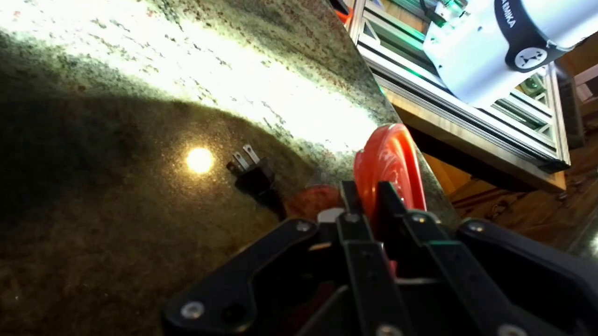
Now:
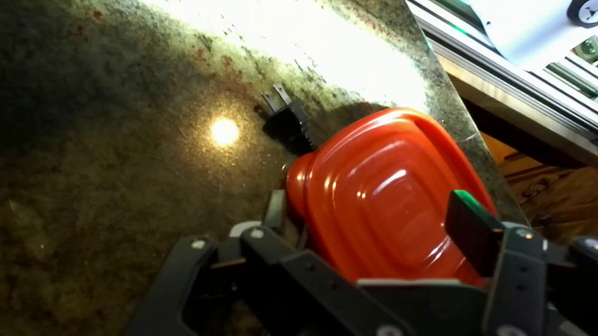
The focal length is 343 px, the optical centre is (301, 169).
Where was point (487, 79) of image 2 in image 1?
[443, 115]
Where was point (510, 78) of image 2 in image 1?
[462, 114]
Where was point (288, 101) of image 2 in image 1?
[256, 160]
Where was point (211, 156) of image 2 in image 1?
[189, 213]
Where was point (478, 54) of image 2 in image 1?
[432, 94]
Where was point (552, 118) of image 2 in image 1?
[503, 148]
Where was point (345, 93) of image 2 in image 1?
[311, 145]
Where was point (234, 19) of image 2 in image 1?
[207, 85]
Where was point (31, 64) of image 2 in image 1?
[20, 140]
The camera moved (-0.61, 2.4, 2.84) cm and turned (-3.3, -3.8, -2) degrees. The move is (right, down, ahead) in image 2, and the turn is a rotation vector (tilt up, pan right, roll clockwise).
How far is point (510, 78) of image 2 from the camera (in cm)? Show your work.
In image 1: (462, 114)
Lens distortion: small
With the camera's turn undone = (462, 114) rotated by (3.3, 3.8, 2) degrees = (495, 98)
Parallax in y = 98 - 78 = 20 px
Pixels from centre = 98 - 169 = -71 px
Depth = (focal length × move down - pixels from centre × move ahead) / parallax = (343 × 2.4 - (-71) × 2.84) / 20 = (823.2 - (-201.64)) / 20 = 1024.84 / 20 = 51.2 cm
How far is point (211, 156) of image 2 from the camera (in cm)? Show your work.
In image 1: (189, 213)
Lens distortion: small
With the camera's turn undone = (189, 213) rotated by (3.3, 3.8, 2) degrees = (213, 189)
Parallax in y = 189 - 156 = 33 px
Pixels from centre = 189 - 169 = 20 px
Depth = (focal length × move down - pixels from centre × move ahead) / parallax = (343 × 2.4 - 20 × 2.84) / 33 = (823.2 - 56.8) / 33 = 766.4 / 33 = 23.2 cm
